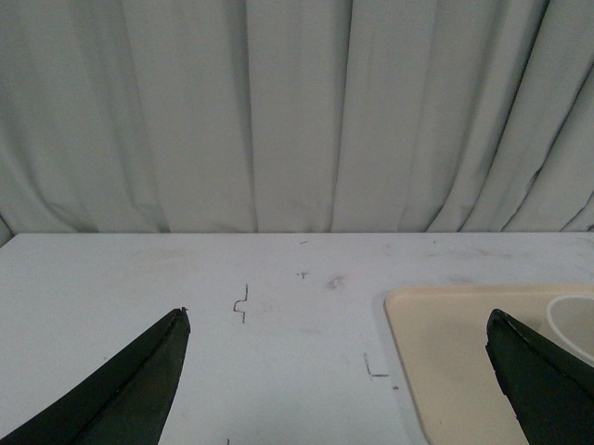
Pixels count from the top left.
The extra depth of pixel x=346, y=65 over pixel x=573, y=321 is 8.1 cm.
The 3D distance between pixel x=204, y=74 and pixel x=151, y=125 comes to 9.9 cm.
Relative to the camera, pixel x=255, y=119 is deeper than pixel x=347, y=413 by 13.9 cm.
